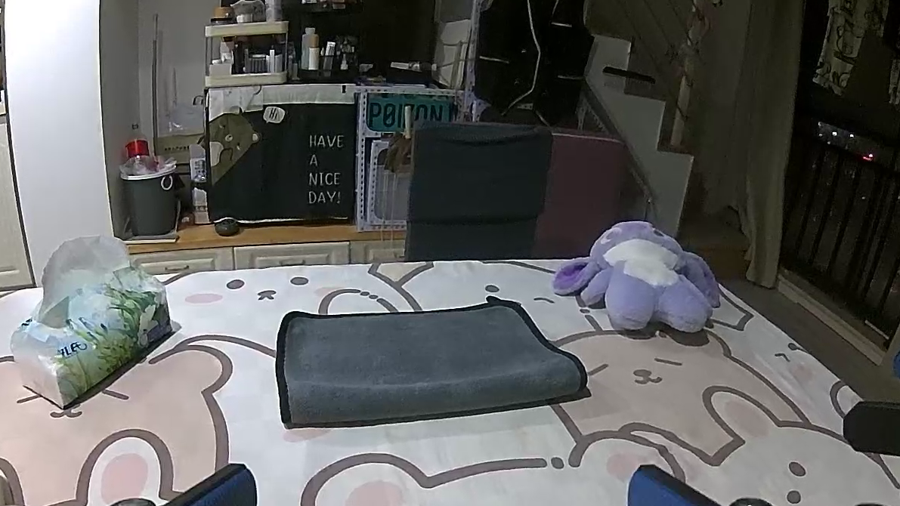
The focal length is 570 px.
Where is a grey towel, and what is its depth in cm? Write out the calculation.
Pixel: (422, 365)
Edge pixels: (276, 373), (567, 351)
Apparent size = sqrt((567 - 276)**2 + (373 - 351)**2) = 292 px
Actual size ~ 30.9 cm
Depth = focal length * actual size / apparent size = 570 * 30.9 / 292 = 60.3 cm
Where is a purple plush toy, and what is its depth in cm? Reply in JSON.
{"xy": [644, 279], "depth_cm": 70.6}
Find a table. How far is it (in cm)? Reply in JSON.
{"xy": [709, 392], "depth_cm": 60.6}
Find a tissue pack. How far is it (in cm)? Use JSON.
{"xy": [89, 331], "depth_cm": 49.0}
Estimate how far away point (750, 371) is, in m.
0.652
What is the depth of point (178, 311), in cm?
66.6
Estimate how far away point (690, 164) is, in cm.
253.0
